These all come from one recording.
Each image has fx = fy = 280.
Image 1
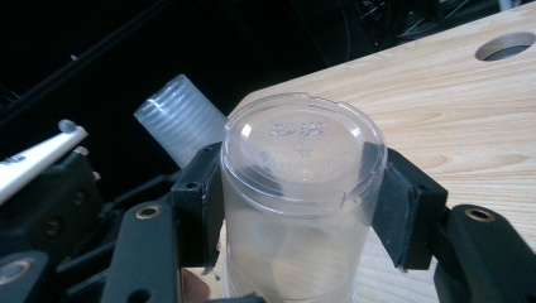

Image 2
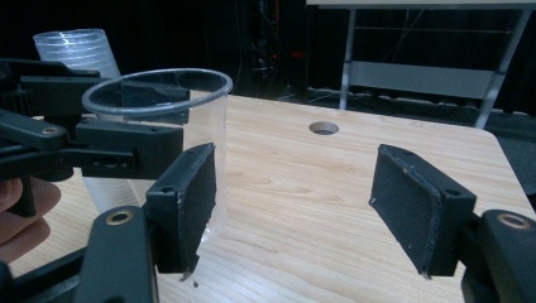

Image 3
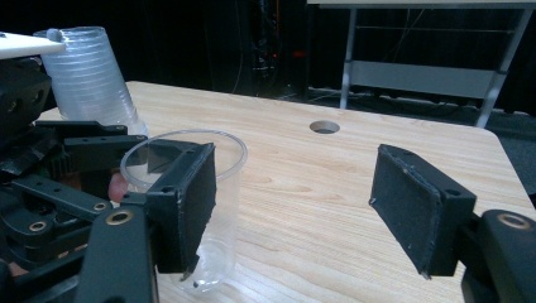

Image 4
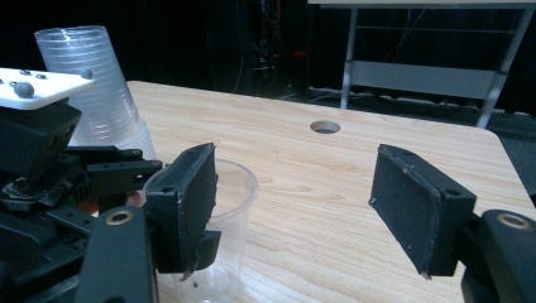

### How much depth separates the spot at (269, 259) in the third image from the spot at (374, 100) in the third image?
The spot at (374, 100) in the third image sits 1.798 m further back.

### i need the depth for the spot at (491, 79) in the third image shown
Depth: 1.398 m.

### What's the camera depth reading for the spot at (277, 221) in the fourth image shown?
About 0.284 m from the camera.

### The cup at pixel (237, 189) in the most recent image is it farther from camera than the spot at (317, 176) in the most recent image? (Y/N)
N.

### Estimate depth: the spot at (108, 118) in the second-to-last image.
The depth is 0.239 m.

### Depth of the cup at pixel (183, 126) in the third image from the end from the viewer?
I'd say 0.126 m.

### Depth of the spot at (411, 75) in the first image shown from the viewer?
The spot at (411, 75) in the first image shown sits about 0.362 m away.

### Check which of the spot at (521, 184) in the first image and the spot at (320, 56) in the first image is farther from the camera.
The spot at (320, 56) in the first image, I'd say.

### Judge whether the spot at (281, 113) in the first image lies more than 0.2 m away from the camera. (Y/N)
N.

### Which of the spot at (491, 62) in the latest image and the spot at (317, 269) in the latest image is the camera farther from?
The spot at (491, 62) in the latest image.

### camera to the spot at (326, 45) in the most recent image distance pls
It's roughly 2.074 m from the lens.

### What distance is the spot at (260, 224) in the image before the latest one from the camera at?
The spot at (260, 224) in the image before the latest one sits about 0.282 m away.

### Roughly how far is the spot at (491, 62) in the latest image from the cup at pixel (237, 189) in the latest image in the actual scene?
They're about 2.045 m apart.

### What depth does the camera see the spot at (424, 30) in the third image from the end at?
Roughly 1.645 m.

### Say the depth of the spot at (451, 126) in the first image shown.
Roughly 0.263 m from the viewpoint.

